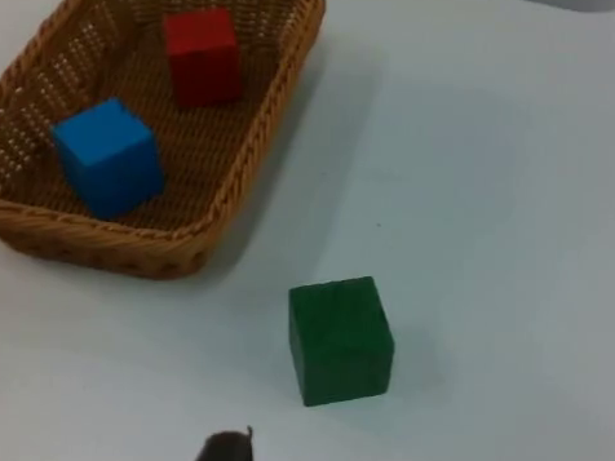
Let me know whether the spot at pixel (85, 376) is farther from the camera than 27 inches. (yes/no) No.
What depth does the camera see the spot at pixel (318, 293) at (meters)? About 0.435 meters.
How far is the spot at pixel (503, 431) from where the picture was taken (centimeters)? About 43.2 centimeters.
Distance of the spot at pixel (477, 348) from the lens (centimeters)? About 47.0 centimeters.
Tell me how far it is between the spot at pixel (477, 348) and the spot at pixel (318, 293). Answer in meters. About 0.107 meters.
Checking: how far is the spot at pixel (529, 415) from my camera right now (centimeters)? About 43.9 centimeters.
